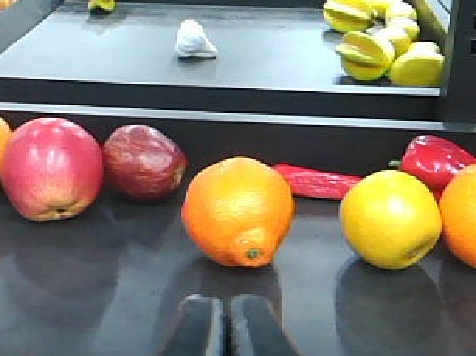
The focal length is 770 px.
A gripper closing on the orange fruit at [239, 206] needs an opening of about 88 millimeters.
For the streaked apple at [53, 160], the width is 90 millimeters.
The streaked apple at [53, 160] sits 676 millimeters from the camera.
The orange fruit at [239, 206] sits 607 millimeters from the camera.
